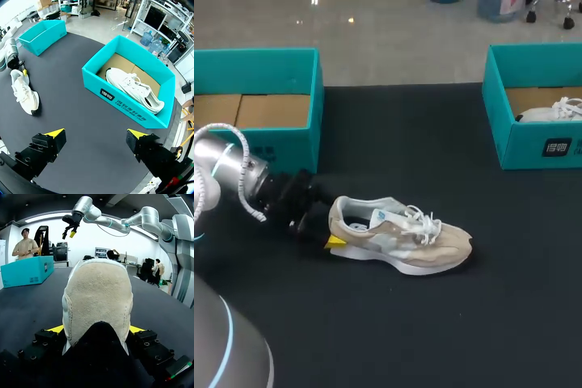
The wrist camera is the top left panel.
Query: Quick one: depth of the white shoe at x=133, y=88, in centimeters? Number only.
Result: 29.4
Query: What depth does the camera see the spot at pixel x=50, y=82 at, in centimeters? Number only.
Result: 38.4
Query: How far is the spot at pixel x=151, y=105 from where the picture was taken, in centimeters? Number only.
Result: 33.5
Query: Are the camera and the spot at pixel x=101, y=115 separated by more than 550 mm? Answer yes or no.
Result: No
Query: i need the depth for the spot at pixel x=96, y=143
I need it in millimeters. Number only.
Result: 317
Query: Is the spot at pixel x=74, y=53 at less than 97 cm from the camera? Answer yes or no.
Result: Yes
